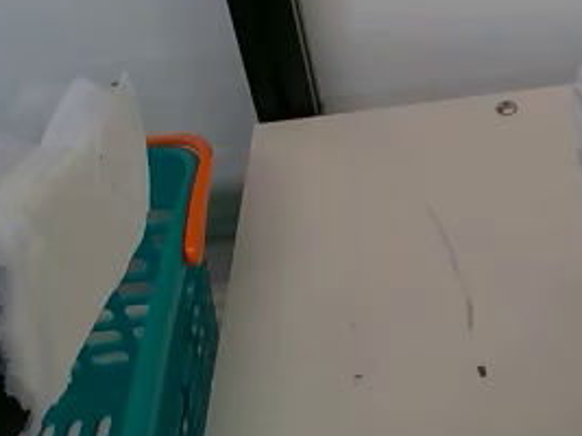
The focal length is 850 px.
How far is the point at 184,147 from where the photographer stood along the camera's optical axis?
1.619 ft

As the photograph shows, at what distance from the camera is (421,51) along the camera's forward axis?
1.960ft

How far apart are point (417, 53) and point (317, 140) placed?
10.7 cm

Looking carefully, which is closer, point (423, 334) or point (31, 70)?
point (423, 334)

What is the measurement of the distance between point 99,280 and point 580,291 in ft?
1.146

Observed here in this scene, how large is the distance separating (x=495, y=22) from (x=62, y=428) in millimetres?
368

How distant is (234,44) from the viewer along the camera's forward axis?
60.3 cm

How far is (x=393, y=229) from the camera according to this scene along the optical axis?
48.4cm

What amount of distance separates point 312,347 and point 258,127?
0.633 ft

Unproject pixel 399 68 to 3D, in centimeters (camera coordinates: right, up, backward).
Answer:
(7.9, 10.8, -60.9)

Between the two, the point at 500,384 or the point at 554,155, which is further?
the point at 554,155

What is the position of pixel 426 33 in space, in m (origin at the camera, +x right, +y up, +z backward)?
(0.095, 0.130, -0.588)

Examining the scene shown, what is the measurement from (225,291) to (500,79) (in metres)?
0.253

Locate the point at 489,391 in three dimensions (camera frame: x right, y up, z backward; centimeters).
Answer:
(9.2, -7.9, -39.6)

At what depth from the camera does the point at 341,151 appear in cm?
54.5

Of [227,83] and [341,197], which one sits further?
[227,83]

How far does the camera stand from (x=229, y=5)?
1.757 feet

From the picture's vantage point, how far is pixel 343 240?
48.5cm

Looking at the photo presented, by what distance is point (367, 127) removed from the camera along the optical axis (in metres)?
0.557

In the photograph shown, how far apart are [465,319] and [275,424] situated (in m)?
0.103

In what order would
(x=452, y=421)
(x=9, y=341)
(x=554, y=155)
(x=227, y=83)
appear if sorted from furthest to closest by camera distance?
(x=227, y=83) > (x=554, y=155) > (x=452, y=421) > (x=9, y=341)

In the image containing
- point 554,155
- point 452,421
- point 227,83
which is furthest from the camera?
point 227,83

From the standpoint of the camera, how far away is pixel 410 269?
459mm
